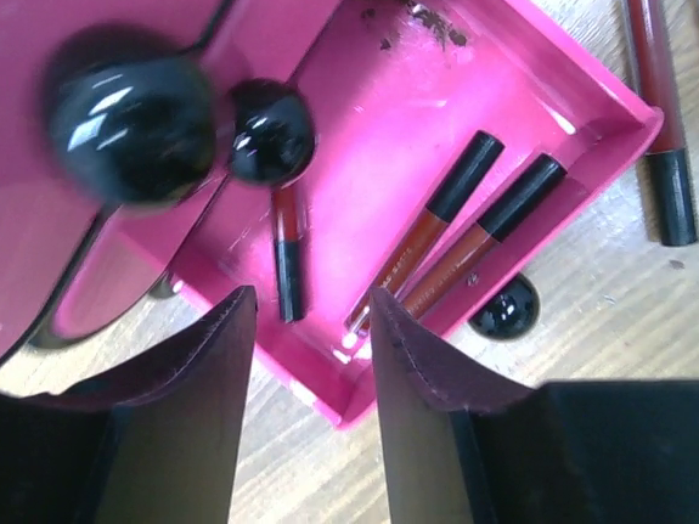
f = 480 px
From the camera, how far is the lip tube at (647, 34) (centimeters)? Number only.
17.9
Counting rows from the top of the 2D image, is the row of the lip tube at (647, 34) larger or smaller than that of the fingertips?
smaller
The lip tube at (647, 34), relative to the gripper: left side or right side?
right
